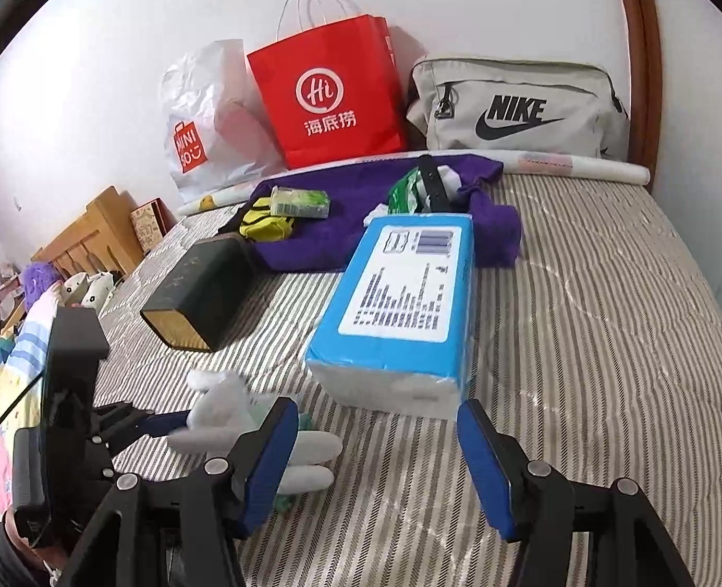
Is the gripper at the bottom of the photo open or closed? The gripper is open, with its two fingers spread apart.
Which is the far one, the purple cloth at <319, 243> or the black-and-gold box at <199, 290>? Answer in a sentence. As for the purple cloth at <319, 243> and the black-and-gold box at <199, 290>, the farther away is the purple cloth.
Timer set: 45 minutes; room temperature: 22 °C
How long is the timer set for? 45 minutes
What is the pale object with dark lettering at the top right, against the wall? A Nike bag
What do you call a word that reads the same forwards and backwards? A word that reads the same both ways is called a palindrome.
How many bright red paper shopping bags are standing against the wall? There is one bright red paper shopping bag.
